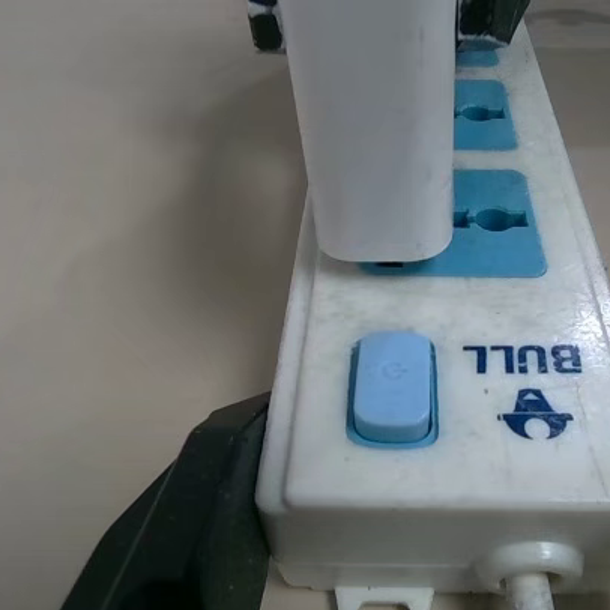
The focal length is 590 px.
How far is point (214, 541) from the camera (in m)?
0.066
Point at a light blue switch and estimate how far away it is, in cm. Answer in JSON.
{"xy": [394, 359], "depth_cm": 8.8}
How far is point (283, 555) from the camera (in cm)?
8.7
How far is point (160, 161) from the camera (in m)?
0.179
